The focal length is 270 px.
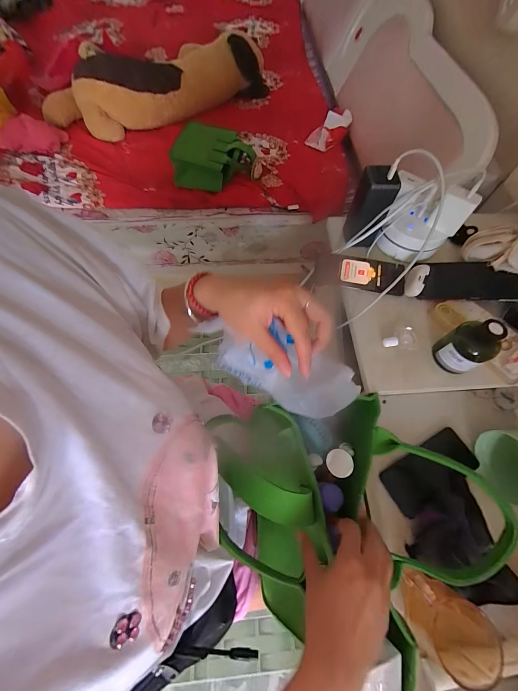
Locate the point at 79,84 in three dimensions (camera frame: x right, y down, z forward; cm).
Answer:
(-65.9, -96.2, 100.2)

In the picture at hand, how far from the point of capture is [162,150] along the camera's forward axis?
1026 millimetres

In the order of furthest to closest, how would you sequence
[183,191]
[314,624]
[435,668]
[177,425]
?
[183,191]
[435,668]
[314,624]
[177,425]

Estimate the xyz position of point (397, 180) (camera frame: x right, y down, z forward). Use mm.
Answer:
(212, -253, 410)

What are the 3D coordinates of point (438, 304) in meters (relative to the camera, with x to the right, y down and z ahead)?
(0.305, -0.071, 0.459)

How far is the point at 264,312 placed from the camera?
10.31 inches

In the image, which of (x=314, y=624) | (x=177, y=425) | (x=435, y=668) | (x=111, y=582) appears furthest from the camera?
(x=435, y=668)

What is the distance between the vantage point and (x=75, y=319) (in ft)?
0.639

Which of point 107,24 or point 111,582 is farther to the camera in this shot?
point 107,24

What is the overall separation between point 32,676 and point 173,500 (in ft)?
0.333

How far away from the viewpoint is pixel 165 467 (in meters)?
0.221

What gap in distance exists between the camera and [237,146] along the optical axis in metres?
0.914

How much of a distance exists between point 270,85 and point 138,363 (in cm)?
167.9

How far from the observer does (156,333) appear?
35.4cm

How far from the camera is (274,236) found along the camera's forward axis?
99.2cm

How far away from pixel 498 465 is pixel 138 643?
20.15 inches

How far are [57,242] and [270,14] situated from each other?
2294mm

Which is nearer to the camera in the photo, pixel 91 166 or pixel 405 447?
pixel 405 447

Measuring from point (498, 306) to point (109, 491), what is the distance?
59.6 centimetres

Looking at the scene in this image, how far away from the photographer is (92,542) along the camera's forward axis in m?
0.169

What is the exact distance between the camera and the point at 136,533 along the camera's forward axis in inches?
7.20

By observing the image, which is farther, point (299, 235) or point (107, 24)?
point (107, 24)

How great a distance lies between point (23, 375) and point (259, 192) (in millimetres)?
927
